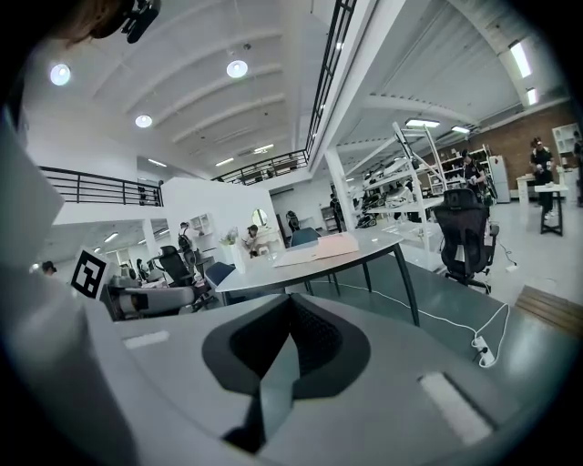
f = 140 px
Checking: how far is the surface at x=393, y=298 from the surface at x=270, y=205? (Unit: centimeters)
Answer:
370.4 centimeters
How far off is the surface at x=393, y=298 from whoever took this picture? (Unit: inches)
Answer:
41.8 inches
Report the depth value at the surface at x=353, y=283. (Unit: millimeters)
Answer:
1596 millimeters
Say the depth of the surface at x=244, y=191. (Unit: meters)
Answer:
4.019 meters
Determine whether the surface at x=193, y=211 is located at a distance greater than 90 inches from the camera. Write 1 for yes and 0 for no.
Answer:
1
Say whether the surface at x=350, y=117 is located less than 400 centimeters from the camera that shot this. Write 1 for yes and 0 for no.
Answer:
1
